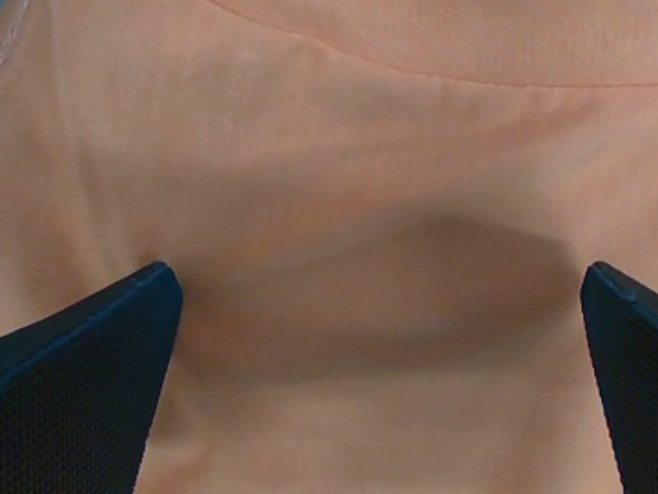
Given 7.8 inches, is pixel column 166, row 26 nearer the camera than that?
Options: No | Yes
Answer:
Yes
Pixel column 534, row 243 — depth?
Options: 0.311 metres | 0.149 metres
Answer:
0.149 metres
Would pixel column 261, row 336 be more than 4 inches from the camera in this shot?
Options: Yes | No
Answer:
Yes
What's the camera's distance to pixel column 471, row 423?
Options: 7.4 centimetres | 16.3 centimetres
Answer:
16.3 centimetres
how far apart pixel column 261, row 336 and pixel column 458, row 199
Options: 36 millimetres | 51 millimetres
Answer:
51 millimetres
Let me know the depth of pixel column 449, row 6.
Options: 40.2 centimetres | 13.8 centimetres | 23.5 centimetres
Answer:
13.8 centimetres
